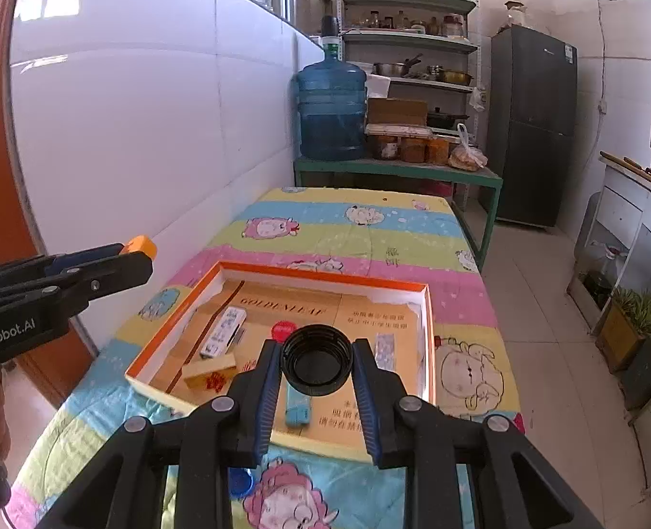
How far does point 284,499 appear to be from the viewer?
0.581ft

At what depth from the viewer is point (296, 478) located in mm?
193

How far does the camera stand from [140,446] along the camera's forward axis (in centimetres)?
5.3

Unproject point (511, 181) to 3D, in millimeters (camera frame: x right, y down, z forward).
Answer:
(1304, -586, 1705)

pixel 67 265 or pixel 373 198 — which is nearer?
pixel 67 265

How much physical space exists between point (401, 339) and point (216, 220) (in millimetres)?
450

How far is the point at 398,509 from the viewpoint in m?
0.167

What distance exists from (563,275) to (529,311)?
56.3 cm

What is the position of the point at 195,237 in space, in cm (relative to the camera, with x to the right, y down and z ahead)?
(-24.6, -5.2, 51.7)

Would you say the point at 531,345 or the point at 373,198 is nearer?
the point at 373,198

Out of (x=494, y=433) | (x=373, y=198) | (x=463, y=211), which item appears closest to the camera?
(x=494, y=433)

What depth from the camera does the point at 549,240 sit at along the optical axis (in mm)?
1685

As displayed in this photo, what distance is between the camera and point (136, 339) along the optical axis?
31.7 cm

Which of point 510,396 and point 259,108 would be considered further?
point 259,108

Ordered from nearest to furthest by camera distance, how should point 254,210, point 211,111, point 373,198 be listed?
point 211,111 < point 254,210 < point 373,198

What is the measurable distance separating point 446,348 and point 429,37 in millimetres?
2093

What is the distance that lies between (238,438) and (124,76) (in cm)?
44.3

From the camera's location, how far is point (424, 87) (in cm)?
186.1

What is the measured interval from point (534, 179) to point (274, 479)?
7.403ft

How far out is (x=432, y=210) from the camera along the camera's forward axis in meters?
0.675

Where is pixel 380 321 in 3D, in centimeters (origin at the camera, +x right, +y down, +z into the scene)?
(6.7, 7.0, 35.3)

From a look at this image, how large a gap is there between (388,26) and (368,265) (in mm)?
2163

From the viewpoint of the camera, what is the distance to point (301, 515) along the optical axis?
0.541 feet
